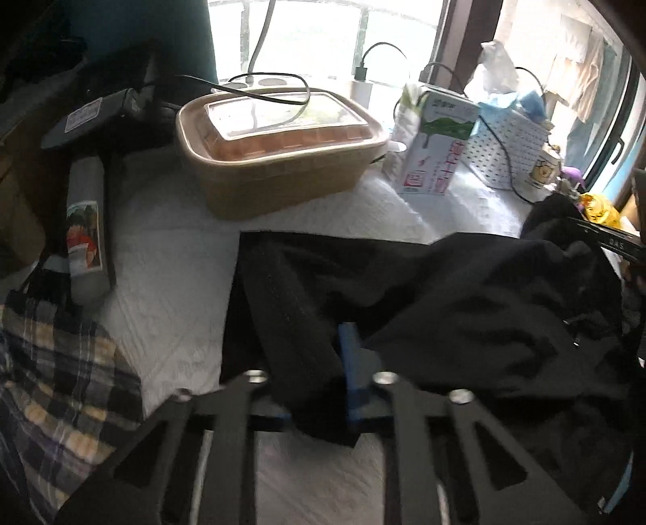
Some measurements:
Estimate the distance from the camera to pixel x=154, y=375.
0.104 m.

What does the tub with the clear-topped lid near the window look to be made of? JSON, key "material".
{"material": "plastic"}

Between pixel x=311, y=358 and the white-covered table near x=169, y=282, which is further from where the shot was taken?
The white-covered table near x=169, y=282.

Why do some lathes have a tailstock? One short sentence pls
It supports the free end of a long workpiece or holds a drill for boring into its end.

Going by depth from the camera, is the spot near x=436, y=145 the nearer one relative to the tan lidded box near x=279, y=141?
No.

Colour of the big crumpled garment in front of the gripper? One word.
Black

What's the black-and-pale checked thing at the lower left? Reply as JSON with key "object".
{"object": "plaid cloth"}

